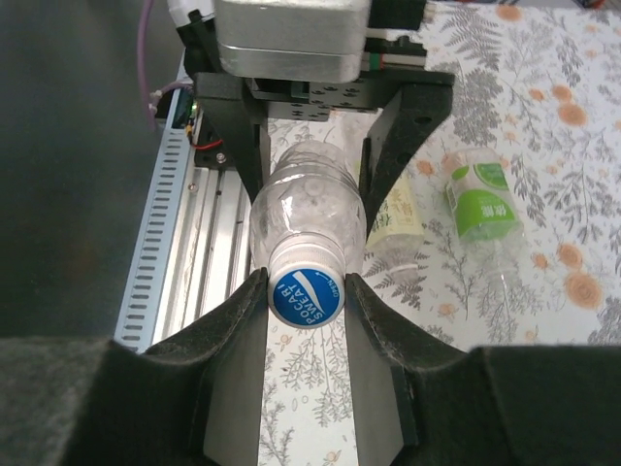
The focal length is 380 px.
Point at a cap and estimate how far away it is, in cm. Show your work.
Position in the image: (307, 262)
Endpoints: (305, 328), (308, 233)
Apparent span = sqrt((308 - 305)**2 + (328 - 233)**2) = 95 px
True span ~ 3.7 cm
Depth = focal length * true span / apparent span = 380 * 3.7 / 95 = 14.8 cm
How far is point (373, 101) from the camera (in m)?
0.186
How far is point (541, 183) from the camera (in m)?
0.487
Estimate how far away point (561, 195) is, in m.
0.481
